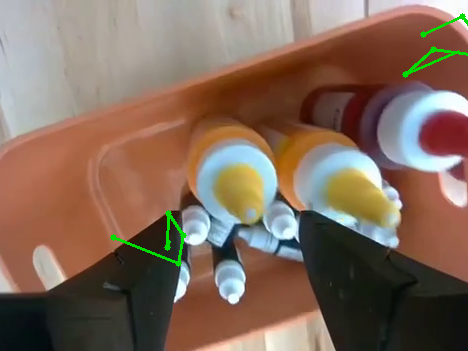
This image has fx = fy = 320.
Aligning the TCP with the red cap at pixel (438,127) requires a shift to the right.
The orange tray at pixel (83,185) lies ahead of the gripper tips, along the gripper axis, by 0.086 m.
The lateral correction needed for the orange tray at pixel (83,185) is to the left.
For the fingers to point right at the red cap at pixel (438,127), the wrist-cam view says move up.
